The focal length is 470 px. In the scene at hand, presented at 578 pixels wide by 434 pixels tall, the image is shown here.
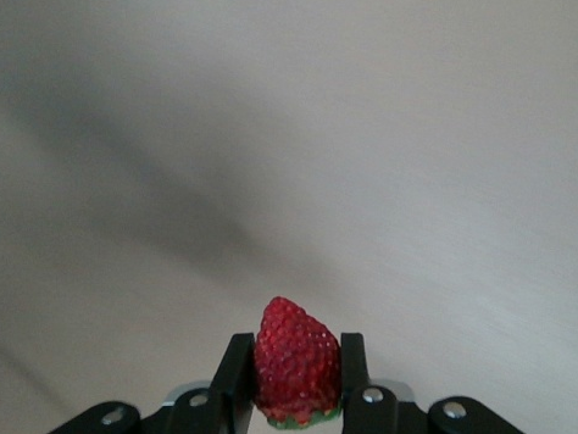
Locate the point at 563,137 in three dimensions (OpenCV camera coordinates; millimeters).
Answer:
(145, -42, 235)

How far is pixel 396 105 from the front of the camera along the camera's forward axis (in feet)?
0.787

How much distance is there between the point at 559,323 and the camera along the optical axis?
0.241 m

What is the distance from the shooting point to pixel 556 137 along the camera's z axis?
0.235m

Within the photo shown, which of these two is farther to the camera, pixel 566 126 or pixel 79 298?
pixel 79 298

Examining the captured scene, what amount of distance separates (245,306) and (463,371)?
0.120 m

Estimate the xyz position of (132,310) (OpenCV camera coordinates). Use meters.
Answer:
(-0.081, 0.048, 0.255)

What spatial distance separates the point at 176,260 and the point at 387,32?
0.162m

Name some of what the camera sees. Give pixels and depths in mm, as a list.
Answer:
- strawberry [296,371]: 134 mm

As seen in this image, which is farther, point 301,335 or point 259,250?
point 259,250

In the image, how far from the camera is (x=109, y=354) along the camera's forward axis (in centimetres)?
25.7

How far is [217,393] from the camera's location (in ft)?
0.416

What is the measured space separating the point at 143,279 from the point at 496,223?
0.187 meters

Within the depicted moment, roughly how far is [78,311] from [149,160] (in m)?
0.087

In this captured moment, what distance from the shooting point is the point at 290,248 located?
24.8cm

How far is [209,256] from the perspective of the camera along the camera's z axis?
251 mm

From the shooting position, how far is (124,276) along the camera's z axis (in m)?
0.254

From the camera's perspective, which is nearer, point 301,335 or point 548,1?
point 301,335
